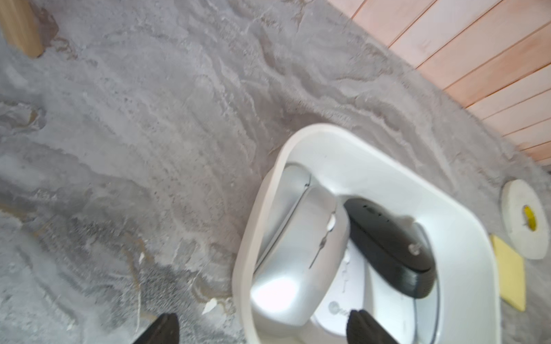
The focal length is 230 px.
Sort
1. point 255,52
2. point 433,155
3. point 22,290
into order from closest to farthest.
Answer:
point 22,290, point 255,52, point 433,155

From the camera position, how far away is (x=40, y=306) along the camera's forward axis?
127mm

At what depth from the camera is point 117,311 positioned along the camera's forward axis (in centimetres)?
14.3

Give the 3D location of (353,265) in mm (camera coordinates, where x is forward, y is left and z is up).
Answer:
(215, -72, -82)

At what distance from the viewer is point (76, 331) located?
0.131 metres

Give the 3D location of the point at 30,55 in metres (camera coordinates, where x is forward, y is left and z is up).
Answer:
(0.159, 0.174, 0.077)

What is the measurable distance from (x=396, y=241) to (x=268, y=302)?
4.78 inches

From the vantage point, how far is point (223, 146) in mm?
208

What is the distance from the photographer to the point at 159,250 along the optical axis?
164mm

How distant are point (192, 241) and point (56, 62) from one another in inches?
6.34

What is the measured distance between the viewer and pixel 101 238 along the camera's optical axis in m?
0.150

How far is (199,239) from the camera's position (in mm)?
178

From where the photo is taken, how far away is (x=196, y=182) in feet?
0.619

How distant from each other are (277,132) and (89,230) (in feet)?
0.564

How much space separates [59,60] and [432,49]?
446mm

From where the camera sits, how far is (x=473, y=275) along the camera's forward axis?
220 millimetres

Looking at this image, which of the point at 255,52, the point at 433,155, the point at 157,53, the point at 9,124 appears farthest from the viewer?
the point at 433,155

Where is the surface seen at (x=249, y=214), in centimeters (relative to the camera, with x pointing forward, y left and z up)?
(20.2, 2.4, -3.6)

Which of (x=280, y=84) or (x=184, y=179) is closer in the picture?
(x=184, y=179)

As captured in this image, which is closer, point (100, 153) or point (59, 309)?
point (59, 309)

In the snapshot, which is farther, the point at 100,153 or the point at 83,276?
the point at 100,153

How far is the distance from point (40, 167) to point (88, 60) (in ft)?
0.280

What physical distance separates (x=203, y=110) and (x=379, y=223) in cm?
18.4
